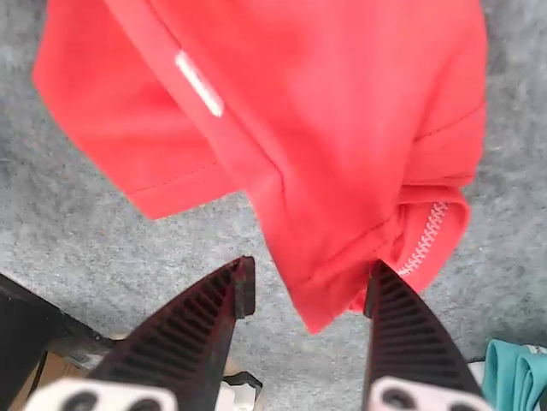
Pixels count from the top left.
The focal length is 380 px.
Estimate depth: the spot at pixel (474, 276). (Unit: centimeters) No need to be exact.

21 centimeters

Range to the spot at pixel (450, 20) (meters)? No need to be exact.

0.13 meters

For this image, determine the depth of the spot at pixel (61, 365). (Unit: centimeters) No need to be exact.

28 centimeters

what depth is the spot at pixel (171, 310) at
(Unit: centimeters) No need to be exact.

10 centimeters

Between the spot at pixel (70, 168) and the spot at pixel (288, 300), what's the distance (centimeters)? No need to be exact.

14 centimeters

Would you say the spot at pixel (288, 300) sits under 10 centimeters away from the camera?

no

